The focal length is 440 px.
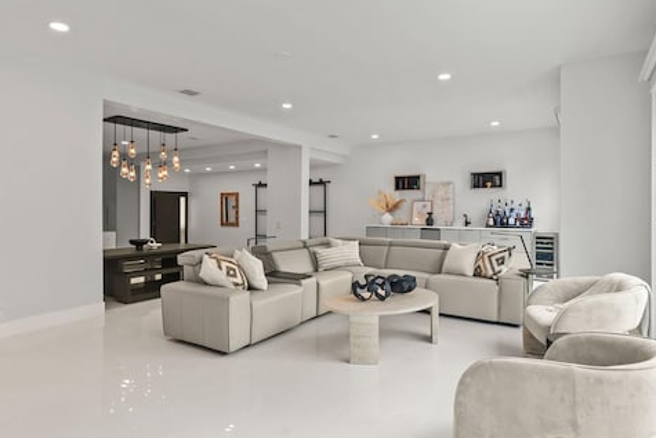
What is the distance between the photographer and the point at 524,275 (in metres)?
4.62

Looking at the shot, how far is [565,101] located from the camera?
4.36 metres

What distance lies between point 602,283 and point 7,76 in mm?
5352

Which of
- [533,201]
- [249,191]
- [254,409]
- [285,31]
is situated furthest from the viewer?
[249,191]

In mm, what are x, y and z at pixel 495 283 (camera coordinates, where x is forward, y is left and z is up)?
(4677, -1764, -685)

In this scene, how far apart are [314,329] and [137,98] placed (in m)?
3.39

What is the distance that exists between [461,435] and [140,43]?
383 centimetres

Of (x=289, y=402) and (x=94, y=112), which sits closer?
(x=289, y=402)

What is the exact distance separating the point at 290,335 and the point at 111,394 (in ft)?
5.78

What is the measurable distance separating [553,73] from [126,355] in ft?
16.3

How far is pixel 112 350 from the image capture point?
366 cm

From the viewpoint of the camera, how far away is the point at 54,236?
4.37 m

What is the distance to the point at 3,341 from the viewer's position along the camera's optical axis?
382 centimetres

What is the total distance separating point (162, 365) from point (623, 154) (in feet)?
14.4

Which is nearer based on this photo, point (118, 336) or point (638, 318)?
point (638, 318)

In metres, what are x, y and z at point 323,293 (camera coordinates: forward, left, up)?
(4.84, 0.05, -0.82)

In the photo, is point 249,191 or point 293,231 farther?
point 249,191

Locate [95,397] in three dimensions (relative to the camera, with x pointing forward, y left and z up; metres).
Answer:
(2.75, 1.48, -1.13)

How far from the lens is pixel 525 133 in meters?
7.85

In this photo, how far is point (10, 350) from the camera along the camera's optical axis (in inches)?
142

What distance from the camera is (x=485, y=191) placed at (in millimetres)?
8204

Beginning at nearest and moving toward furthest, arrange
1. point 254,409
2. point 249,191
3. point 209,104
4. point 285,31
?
1. point 254,409
2. point 285,31
3. point 209,104
4. point 249,191

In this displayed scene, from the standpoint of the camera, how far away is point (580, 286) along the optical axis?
351 cm
